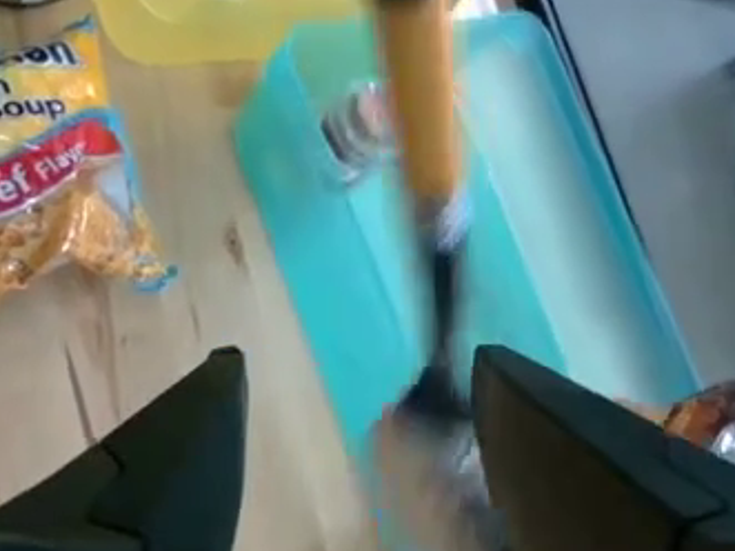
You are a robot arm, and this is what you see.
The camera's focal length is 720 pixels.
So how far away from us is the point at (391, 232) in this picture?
38 cm
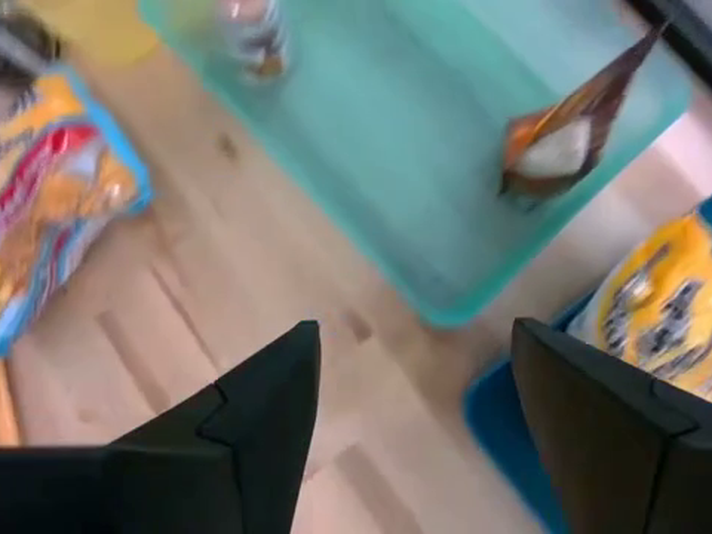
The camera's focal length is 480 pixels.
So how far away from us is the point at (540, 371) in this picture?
10 cm
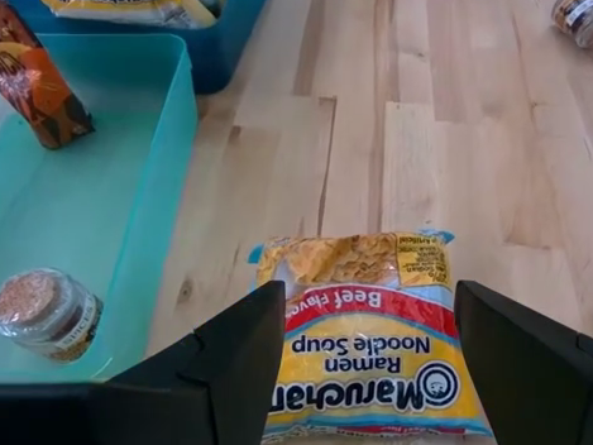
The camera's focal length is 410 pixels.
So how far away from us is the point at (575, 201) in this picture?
29 cm
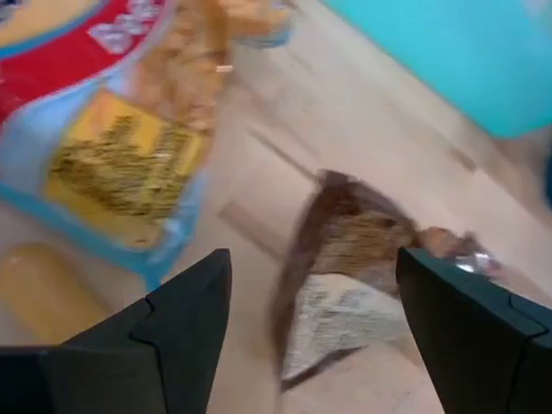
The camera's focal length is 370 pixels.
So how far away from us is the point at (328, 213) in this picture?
12 cm
